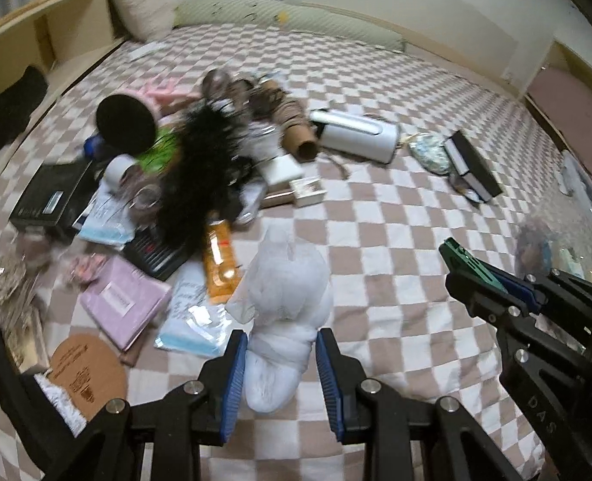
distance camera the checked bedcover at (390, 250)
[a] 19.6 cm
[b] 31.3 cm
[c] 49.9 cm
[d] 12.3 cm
b
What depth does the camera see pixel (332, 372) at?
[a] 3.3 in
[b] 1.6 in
a
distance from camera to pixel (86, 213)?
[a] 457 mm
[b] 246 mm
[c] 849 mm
b
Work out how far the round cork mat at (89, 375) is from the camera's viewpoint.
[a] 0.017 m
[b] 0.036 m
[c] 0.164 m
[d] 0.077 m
c
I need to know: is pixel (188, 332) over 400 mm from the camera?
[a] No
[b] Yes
a
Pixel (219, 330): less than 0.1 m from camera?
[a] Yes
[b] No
b
